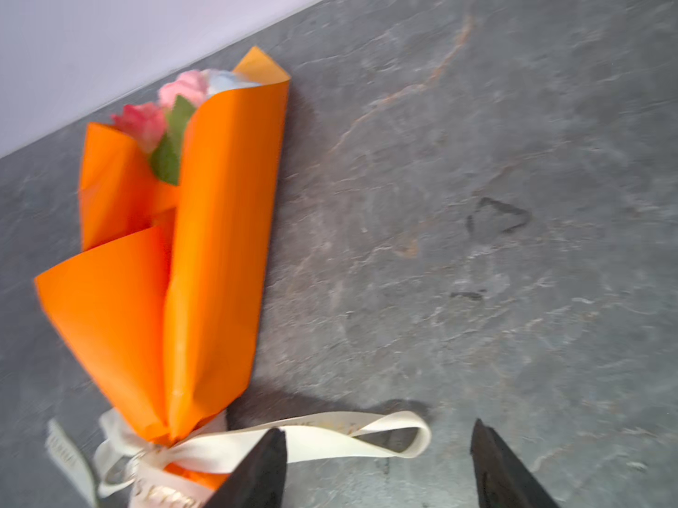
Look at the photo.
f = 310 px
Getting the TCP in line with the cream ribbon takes 14.4 centimeters left and 14.4 centimeters down.
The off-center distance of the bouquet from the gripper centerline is 16.7 centimeters left.
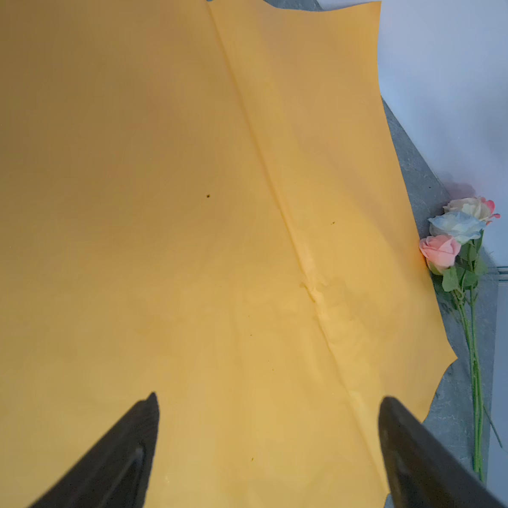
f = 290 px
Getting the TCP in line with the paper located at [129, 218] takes 9.7 centimeters left and 1.1 centimeters up.
